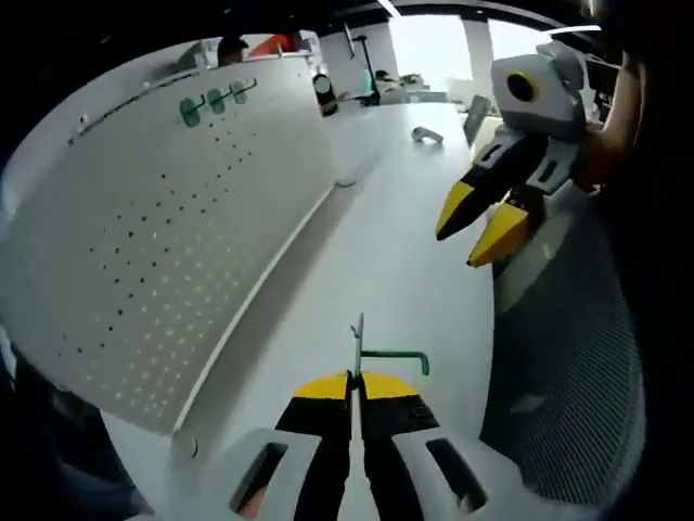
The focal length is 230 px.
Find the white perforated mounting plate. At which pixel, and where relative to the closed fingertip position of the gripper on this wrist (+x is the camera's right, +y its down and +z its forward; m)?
(163, 239), offset (-0.232, -0.083, 0.092)

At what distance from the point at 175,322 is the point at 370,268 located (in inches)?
12.26

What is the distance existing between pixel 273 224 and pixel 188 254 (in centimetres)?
18.8

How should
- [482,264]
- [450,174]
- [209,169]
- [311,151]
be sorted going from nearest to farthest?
1. [482,264]
2. [209,169]
3. [311,151]
4. [450,174]

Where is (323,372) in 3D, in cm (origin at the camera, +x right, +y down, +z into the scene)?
(-3.4, 13.6, 26.9)

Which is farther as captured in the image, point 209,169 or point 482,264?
point 209,169

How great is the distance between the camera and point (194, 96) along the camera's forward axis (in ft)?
0.645

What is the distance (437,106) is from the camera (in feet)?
4.226

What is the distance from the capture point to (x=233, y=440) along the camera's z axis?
0.212 meters

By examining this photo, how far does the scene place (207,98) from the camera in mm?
217

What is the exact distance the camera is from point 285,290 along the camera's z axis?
0.381 m

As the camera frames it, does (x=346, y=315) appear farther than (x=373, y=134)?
No

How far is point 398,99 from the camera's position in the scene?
8.407 ft

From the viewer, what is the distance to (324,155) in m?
0.546

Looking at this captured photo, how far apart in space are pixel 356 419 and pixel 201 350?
0.249m

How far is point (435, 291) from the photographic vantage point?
1.036 feet

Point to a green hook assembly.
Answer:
(374,353)

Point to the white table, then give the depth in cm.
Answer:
(401,250), 38.8 cm

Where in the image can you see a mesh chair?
[575,358]

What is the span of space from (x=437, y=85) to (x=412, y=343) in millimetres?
5416

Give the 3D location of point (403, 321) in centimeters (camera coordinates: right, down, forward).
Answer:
(7.1, 7.5, 29.6)
